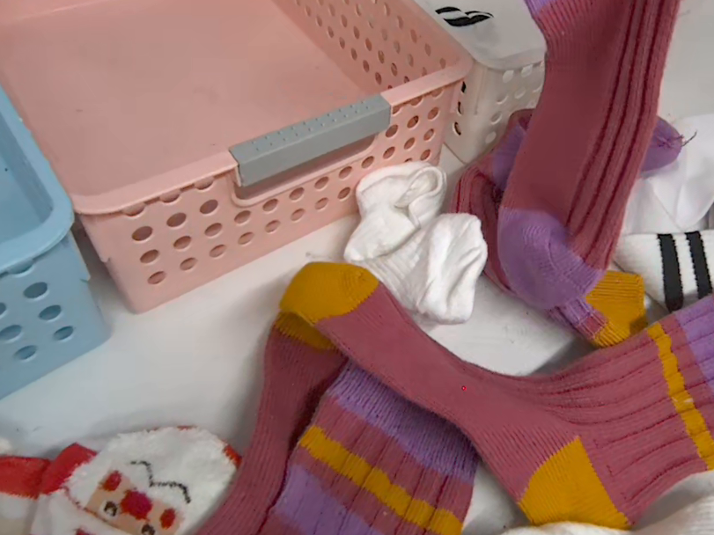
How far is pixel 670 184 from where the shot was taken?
362 millimetres

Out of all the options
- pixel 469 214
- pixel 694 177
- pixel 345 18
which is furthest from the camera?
pixel 345 18

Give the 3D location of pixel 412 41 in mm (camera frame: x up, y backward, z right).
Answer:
(129, -359, 37)

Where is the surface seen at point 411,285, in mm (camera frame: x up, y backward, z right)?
(-8, -297, 30)

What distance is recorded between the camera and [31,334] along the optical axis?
0.272 meters

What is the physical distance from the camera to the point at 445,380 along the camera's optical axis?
24.9 centimetres

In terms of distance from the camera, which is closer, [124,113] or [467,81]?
[467,81]

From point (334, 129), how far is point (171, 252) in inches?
3.63

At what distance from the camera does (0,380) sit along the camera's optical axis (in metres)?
0.281

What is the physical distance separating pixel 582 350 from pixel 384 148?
0.498 ft

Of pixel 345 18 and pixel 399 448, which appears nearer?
pixel 399 448

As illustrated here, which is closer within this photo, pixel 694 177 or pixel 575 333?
pixel 575 333

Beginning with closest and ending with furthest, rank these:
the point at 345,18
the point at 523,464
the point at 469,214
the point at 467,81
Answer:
the point at 523,464, the point at 469,214, the point at 467,81, the point at 345,18

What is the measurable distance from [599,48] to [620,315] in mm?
138

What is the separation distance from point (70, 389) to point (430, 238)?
17.5 cm

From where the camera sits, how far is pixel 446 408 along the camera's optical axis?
0.775 feet

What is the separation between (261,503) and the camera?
22.7cm

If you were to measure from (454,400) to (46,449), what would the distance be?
6.83 inches

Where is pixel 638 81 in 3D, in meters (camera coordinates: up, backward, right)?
(0.071, -0.221, 0.114)

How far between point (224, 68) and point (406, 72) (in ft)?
0.457

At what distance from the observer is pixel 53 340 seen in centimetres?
28.4

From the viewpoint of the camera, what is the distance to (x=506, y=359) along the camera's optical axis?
0.307 m

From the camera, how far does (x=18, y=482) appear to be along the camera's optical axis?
10.40 inches
